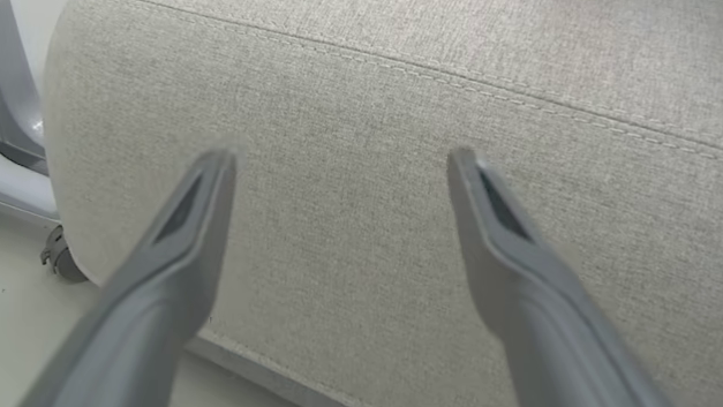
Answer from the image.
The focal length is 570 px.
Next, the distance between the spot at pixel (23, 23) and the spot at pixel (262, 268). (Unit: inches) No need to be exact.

19

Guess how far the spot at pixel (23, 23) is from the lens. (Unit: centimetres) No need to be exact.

60

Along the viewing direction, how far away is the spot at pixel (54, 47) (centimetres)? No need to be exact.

35

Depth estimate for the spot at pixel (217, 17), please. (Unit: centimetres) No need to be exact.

29

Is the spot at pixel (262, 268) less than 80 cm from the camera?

Yep

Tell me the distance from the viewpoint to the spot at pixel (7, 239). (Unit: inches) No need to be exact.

24

